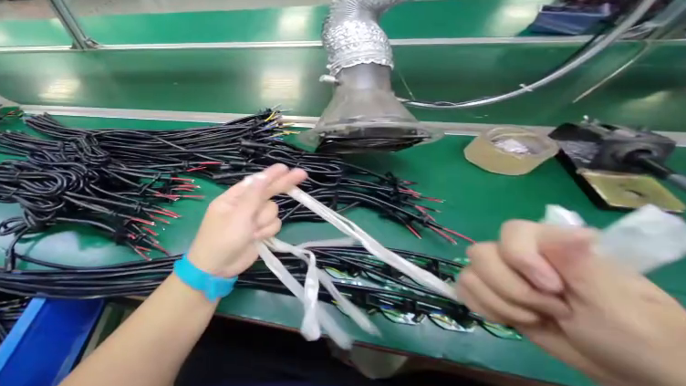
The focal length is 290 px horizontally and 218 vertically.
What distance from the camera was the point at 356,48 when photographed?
1.310 feet

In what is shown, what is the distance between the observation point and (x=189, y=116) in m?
0.602

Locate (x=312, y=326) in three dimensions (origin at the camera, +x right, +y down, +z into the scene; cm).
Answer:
(-2.8, 13.2, 26.0)

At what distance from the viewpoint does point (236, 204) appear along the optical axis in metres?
0.251

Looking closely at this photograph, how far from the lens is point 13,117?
0.407 m

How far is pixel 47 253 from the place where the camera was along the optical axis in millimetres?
321

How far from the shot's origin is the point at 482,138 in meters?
0.529

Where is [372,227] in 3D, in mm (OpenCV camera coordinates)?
(31, 56, 447)

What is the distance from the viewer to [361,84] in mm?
409

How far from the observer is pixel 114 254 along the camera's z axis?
1.261ft

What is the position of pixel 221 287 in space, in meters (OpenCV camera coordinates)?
(-0.102, 0.109, 0.256)

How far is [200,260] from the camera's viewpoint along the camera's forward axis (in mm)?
239
